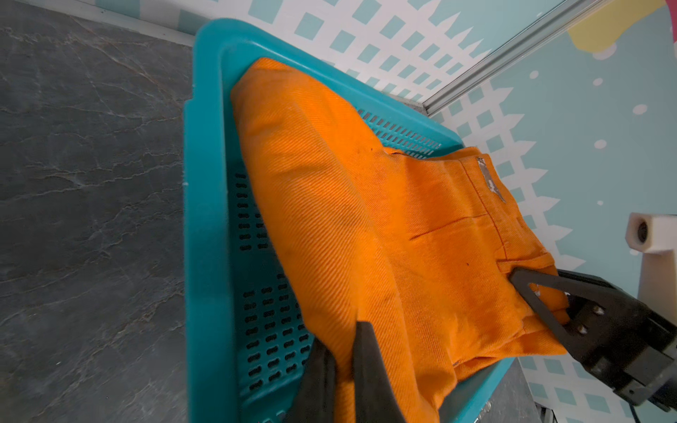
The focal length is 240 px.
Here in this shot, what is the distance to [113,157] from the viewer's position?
171mm

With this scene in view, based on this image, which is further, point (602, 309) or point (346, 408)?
point (602, 309)

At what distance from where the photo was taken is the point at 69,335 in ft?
0.44

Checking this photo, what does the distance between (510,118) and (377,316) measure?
0.60 m

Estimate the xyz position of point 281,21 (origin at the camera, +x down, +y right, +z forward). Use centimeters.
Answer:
(-20.9, -7.3, 28.6)

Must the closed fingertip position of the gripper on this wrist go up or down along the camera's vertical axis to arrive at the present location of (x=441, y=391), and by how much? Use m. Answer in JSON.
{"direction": "down", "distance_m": 0.081}

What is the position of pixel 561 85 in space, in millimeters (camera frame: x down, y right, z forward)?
(-222, 433, 465)

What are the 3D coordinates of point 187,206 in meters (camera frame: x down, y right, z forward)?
(0.000, -0.064, 0.099)

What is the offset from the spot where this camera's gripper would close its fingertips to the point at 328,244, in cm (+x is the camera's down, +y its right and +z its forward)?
(-3.5, -0.6, 0.3)

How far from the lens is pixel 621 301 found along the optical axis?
209 millimetres

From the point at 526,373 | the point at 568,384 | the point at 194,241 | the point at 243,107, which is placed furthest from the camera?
the point at 526,373

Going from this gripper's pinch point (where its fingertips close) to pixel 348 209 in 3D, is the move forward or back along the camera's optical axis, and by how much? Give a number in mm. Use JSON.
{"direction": "forward", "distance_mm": 19}

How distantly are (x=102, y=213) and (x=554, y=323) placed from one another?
39.2cm

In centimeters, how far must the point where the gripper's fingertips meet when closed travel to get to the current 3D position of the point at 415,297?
13.8

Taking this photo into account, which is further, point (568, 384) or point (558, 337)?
point (568, 384)

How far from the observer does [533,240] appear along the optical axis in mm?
268

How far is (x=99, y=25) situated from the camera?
190 millimetres

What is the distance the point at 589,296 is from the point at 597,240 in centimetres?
35.5

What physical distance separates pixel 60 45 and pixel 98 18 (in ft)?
0.14

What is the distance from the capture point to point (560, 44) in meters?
0.46

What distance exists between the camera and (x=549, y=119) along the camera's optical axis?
1.587 feet

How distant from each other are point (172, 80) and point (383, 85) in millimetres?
388

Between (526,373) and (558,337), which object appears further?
(526,373)

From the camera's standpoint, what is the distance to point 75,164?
0.515 feet

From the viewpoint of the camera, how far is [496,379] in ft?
0.75

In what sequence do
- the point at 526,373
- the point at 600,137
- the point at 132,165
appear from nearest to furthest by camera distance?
the point at 132,165
the point at 600,137
the point at 526,373

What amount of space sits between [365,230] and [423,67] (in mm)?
481
